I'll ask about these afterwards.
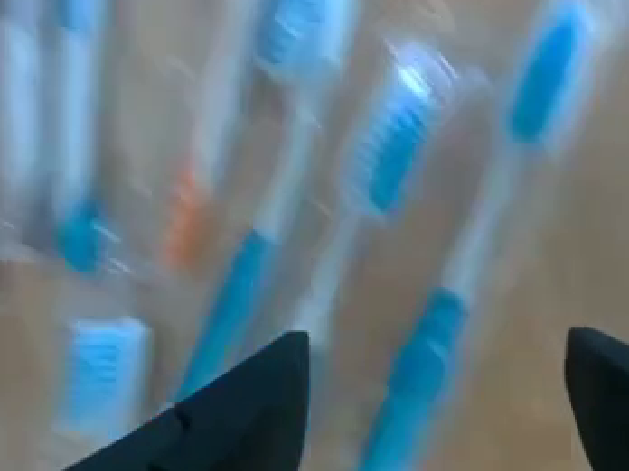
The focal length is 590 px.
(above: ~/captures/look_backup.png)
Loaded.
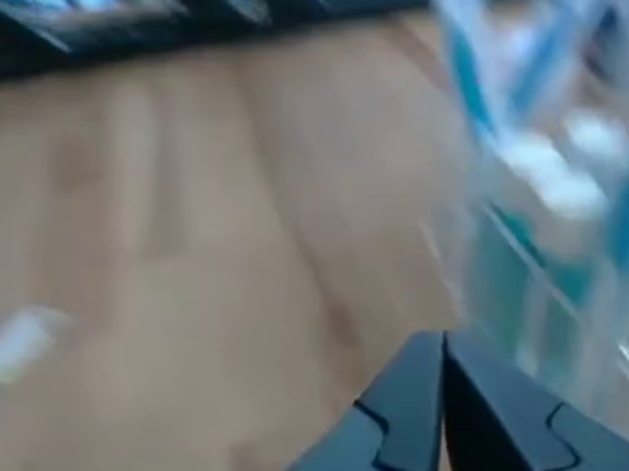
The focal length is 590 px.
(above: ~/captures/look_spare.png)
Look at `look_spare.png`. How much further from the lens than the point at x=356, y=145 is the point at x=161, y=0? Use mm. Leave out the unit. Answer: 182
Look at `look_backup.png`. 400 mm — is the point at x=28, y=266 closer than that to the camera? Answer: Yes.
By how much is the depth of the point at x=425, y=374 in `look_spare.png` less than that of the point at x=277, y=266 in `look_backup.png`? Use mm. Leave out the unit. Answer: 64
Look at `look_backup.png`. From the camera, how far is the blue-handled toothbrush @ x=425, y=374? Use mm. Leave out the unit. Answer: 134
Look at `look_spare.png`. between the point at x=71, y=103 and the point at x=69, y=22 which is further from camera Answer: point at x=69, y=22
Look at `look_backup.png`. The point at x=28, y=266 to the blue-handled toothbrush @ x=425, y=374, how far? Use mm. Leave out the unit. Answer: 114
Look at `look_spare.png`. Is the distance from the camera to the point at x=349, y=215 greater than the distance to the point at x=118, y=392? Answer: Yes.
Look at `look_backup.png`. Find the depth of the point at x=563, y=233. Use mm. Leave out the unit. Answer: 125
